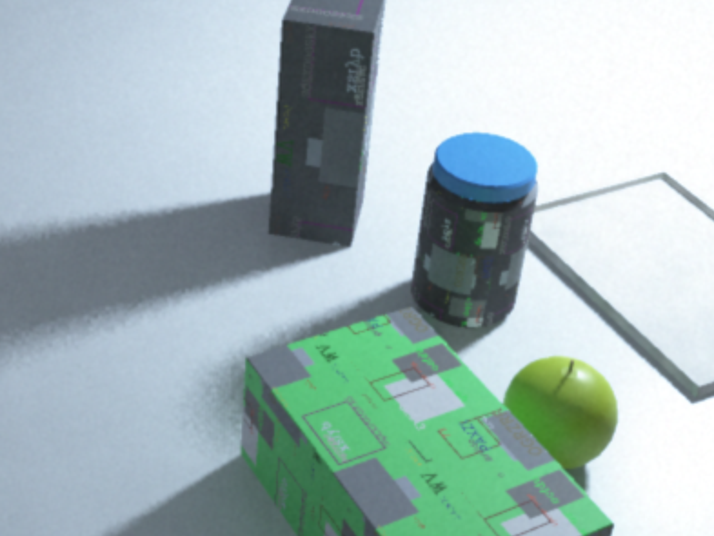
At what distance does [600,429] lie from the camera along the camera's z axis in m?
0.907

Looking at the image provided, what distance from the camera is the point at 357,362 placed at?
87.9 centimetres

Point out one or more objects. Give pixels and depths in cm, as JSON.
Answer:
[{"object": "tray", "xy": [682, 278], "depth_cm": 113.1}, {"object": "jar", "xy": [475, 229], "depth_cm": 99.5}]

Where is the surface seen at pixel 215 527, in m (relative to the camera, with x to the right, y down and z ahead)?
(-0.092, 0.168, 0.872)

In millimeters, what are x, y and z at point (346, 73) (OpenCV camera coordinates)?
(-8, -149, 1032)

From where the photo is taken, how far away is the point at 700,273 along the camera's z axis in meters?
1.139

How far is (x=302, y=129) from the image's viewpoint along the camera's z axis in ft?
3.502

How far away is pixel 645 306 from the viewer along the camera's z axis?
1097 mm

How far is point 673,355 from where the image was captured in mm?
1051

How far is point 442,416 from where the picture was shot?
84.5 cm

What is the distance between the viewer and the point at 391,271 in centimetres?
110.8
